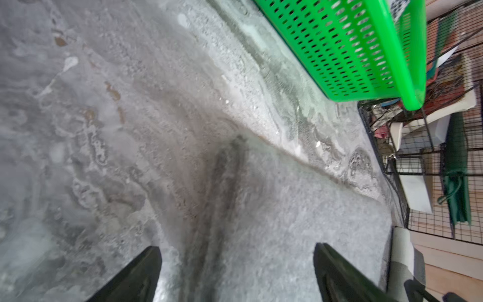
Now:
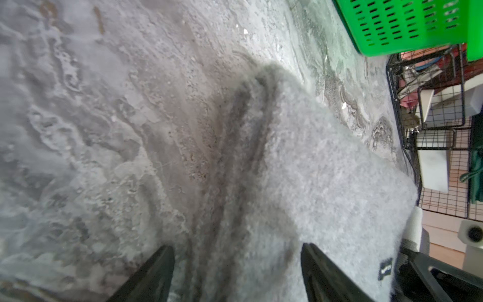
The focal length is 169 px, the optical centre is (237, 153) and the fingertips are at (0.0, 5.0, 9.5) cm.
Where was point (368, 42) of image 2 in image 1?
[333, 93]
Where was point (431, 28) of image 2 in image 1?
[376, 87]
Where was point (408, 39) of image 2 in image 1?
[362, 93]
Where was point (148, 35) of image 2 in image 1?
[153, 118]
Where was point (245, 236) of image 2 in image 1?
[222, 268]
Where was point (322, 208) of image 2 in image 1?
[290, 240]
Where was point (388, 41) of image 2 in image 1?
[348, 93]
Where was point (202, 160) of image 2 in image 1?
[193, 204]
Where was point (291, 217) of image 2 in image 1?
[261, 251]
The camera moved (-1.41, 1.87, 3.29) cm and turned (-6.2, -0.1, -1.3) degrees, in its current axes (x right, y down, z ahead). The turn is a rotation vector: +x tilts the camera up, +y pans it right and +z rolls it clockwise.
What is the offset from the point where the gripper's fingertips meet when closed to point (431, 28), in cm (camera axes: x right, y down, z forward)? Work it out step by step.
Match in image 1: (376, 87)
Lens distortion: small
Corrected for the turn = (376, 87) rotated by (6.2, 0.1, 1.3) degrees = (385, 68)
Shift in x = 385 - 431 = -46 px
Pixels from centre = 385 - 237 = 148 px
Depth = (focal length * move right - pixels from centre * move ahead) / shift = (169 * (-1.41) - 148 * 3.29) / (-46) = (-238.29 - 486.92) / (-46) = -725.21 / (-46) = 15.8 cm
Right of the camera ~ 18.1 cm
Down from the camera ~ -11.0 cm
From the fingertips = (right, down, depth) - fingertips = (18.1, -11.0, 15.8) - (0.0, 5.0, 9.5) = (18.1, -16.0, 6.3) cm
If I closed now, would that point be between the fingertips? no
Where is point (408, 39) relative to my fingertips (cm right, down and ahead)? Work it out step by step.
Match in image 1: (362, 93)
Lens distortion: small
Corrected for the turn = (362, 93) rotated by (6.2, 0.1, 1.3) degrees = (370, 74)
Shift in x = 370 - 408 = -38 px
Pixels from centre = 370 - 237 = 133 px
Depth = (focal length * move right - pixels from centre * move ahead) / shift = (169 * (-1.41) - 133 * 3.29) / (-38) = (-238.29 - 437.57) / (-38) = -675.86 / (-38) = 17.8 cm
Right of the camera ~ 18.0 cm
Down from the camera ~ -11.3 cm
From the fingertips = (right, down, depth) - fingertips = (18.0, -11.3, 17.8) - (0.0, 5.0, 9.5) = (18.0, -16.3, 8.3) cm
If I closed now, would that point be between the fingertips? no
